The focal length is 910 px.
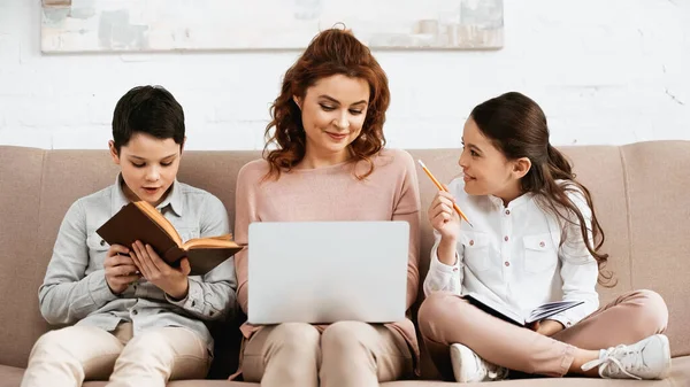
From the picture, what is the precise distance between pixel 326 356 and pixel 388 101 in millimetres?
796

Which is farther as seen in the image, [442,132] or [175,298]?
[442,132]

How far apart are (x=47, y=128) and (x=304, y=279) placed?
1.31 m

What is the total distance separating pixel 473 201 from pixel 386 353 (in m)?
0.56

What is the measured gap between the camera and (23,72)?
2.84 metres

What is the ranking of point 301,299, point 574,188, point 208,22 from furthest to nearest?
point 208,22 > point 574,188 > point 301,299

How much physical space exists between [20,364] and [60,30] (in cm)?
105

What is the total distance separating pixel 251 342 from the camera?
213 cm

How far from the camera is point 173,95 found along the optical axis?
8.78ft

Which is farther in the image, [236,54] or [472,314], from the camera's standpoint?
[236,54]

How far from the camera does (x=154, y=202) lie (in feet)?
7.87

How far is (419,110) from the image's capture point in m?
2.90

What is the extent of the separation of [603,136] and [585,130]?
0.06 metres

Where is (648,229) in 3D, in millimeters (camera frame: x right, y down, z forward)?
(818, 96, 2459)

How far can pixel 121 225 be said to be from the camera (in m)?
2.01

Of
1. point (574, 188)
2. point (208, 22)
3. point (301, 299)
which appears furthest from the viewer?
point (208, 22)

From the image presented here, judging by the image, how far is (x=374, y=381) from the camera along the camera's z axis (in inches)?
73.8

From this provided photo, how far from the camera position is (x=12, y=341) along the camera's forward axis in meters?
2.38

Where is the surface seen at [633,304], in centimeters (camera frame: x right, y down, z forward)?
(65, 25, 206)

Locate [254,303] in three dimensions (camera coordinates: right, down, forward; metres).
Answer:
(-0.19, 0.24, 1.97)

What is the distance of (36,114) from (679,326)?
6.54ft

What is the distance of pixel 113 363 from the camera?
2.12 metres
